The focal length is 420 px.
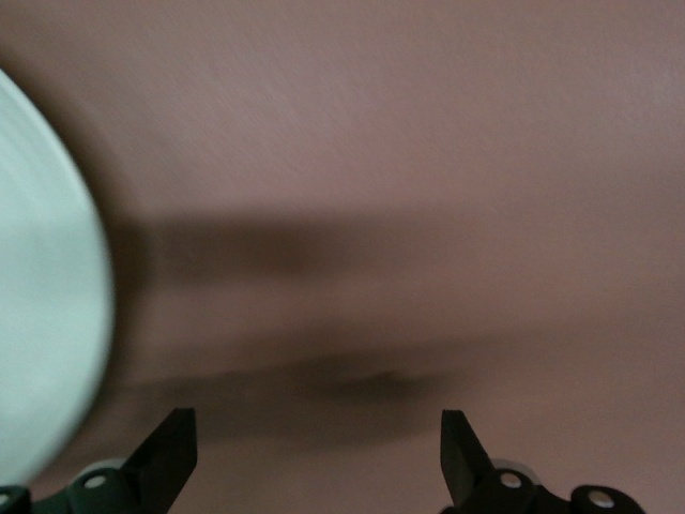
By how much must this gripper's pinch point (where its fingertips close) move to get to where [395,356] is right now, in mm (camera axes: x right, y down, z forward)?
(34, -18, 30)

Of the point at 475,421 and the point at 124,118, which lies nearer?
the point at 124,118

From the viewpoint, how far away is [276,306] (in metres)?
0.180

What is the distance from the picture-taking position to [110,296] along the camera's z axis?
14.6cm

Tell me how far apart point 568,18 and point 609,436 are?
8.35 inches

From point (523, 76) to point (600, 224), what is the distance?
80mm

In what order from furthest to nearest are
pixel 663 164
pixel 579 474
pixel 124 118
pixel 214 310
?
pixel 579 474 → pixel 663 164 → pixel 214 310 → pixel 124 118

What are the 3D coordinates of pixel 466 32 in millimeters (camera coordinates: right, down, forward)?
(50, -95, 171)

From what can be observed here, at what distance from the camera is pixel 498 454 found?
215mm

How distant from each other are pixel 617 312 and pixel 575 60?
0.407ft

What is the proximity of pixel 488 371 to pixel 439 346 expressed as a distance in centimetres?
3.1

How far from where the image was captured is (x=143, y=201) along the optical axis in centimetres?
16.2

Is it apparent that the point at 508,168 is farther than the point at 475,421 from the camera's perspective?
No

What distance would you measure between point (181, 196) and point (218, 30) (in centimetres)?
6.4

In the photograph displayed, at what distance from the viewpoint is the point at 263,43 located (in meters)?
0.159

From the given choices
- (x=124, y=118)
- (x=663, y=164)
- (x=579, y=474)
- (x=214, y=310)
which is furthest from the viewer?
(x=579, y=474)

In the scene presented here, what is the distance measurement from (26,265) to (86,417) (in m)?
0.068

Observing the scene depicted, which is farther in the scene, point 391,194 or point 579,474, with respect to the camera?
point 579,474

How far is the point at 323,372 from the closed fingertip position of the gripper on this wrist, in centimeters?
2.8

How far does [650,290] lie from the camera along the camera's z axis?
21.2cm

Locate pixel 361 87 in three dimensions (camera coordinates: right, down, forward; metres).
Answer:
(0.006, -0.071, 0.168)

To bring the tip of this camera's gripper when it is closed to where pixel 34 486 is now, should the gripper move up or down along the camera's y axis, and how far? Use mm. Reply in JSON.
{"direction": "down", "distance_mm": 34}

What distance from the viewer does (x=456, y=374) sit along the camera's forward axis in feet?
0.661

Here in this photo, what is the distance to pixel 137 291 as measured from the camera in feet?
0.551

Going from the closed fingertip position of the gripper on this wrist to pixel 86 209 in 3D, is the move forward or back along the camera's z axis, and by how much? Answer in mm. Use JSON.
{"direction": "back", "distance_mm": 26}

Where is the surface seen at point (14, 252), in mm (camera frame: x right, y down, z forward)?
(-124, -4, 153)

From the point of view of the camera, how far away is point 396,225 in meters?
0.182
